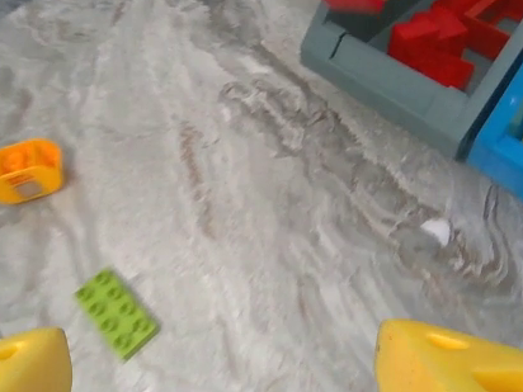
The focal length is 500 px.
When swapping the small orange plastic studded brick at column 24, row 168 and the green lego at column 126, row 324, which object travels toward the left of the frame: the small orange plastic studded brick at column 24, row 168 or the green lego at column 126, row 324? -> the green lego
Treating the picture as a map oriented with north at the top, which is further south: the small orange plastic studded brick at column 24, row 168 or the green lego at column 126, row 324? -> the green lego
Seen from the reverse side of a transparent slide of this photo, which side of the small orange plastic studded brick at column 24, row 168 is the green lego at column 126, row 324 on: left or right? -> left
